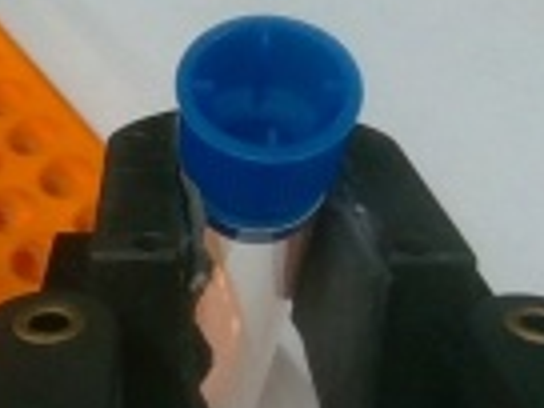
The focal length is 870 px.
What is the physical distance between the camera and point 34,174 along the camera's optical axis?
0.904ft

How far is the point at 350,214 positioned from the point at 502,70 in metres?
0.32

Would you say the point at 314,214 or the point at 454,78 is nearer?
the point at 314,214

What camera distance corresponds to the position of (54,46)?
386mm

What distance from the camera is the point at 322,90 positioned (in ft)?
0.27

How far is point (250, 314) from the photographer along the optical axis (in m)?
0.10

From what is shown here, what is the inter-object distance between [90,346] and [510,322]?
34 mm

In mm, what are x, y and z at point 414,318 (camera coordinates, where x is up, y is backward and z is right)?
(-10, -78, 12)

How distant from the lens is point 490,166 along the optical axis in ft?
1.15

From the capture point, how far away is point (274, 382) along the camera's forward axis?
0.947 feet

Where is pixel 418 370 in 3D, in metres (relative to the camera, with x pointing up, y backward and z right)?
(-0.015, -0.081, 0.013)

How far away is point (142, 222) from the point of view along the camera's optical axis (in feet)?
0.26

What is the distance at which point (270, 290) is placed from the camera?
95 millimetres

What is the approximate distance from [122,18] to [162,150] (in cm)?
32.4

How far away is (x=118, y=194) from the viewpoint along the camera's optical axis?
0.277ft

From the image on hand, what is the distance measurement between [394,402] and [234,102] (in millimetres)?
31

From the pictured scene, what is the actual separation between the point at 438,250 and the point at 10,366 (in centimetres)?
3.7

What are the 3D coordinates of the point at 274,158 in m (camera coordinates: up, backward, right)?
(0.004, -0.078, 0.000)

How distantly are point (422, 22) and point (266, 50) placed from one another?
0.33 metres
